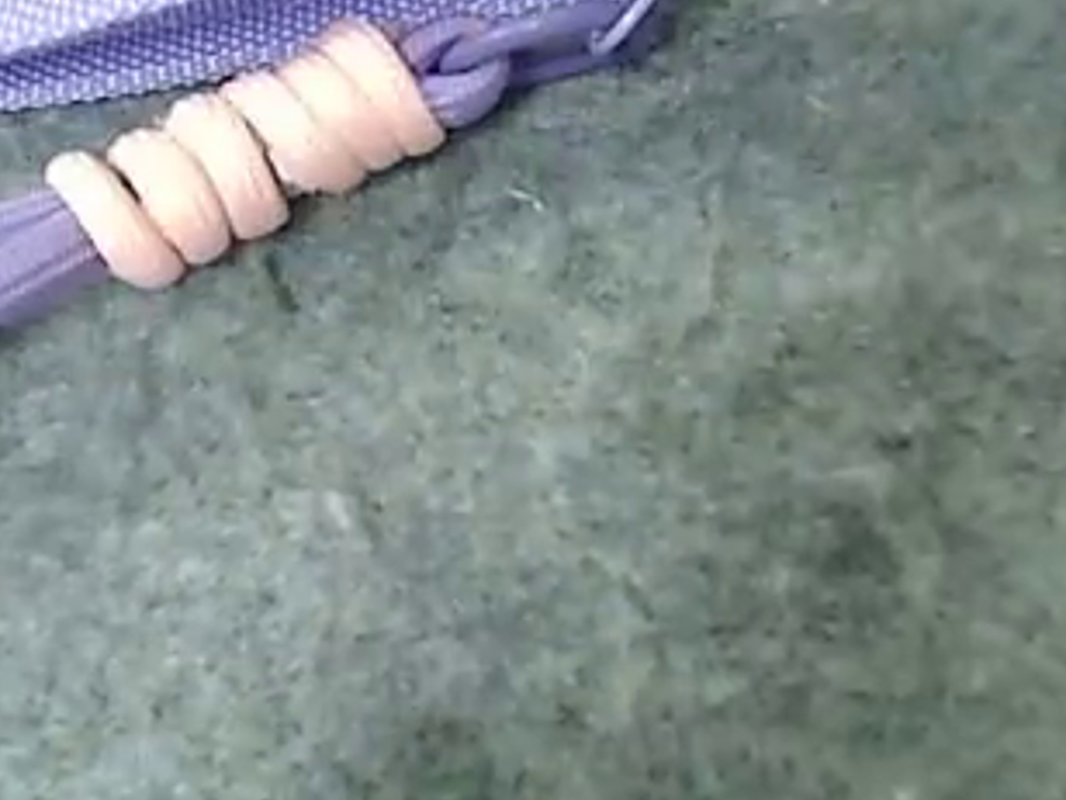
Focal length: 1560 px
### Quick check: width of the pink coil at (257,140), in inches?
Approximately 0.6 in

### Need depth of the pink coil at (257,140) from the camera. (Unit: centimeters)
Approximately 16.3 cm

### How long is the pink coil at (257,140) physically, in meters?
Approximately 0.038 m

